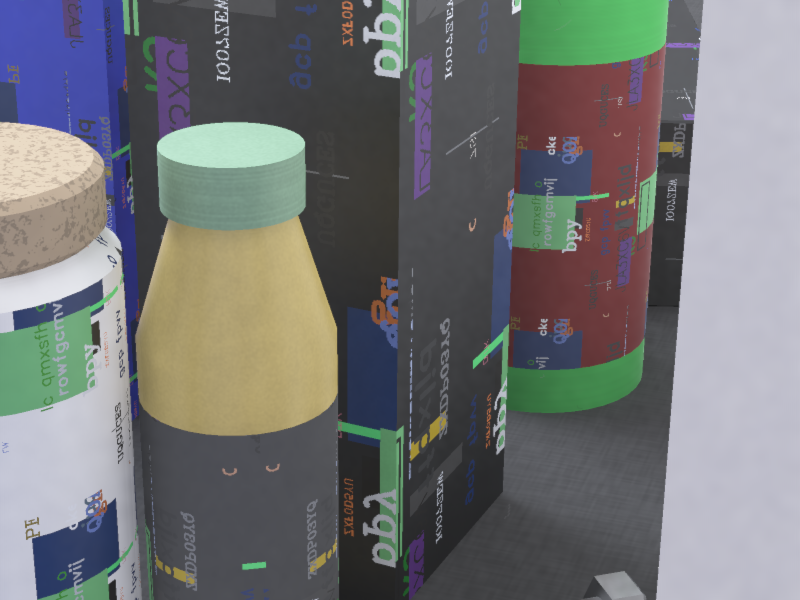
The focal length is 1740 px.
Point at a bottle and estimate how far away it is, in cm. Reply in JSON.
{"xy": [237, 377], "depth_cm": 35.0}
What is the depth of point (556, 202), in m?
0.519
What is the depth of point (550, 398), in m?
0.545
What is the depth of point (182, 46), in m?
0.406
